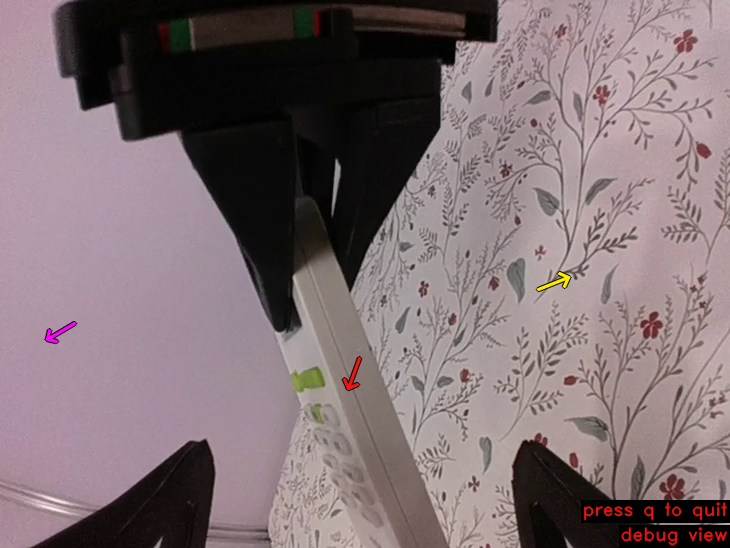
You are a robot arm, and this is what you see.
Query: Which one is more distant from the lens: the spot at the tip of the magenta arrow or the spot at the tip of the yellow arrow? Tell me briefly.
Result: The spot at the tip of the magenta arrow, it's more distant.
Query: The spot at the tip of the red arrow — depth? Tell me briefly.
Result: It's about 4.0 inches away.
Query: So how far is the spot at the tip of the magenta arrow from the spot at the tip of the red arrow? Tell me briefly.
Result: 25.4 inches or so.
